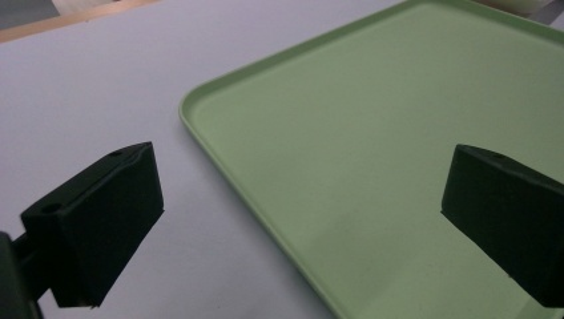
What depth does the camera see the spot at pixel (373, 153) at, in centimetres? Answer in JSON.
Answer: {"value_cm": 21.6}
Between the spot at pixel (373, 153) and the spot at pixel (131, 170), how far is it, in centimetres? Answer in JSON.
Answer: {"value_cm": 17.8}
What's the distance to the spot at pixel (3, 142) from the camera position, in centimetres? Answer in JSON.
Answer: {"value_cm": 22.6}
I'd like the distance from the camera to the spot at pixel (398, 136). [centimetres] Answer in JSON.
Answer: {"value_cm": 22.7}
Does the spot at pixel (144, 154) appear deeper in the image than the spot at pixel (184, 140)? Answer in JSON.
Answer: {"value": false}
the depth at the spot at pixel (125, 168), in centimetres? Answer in JSON.
Answer: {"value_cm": 7.2}
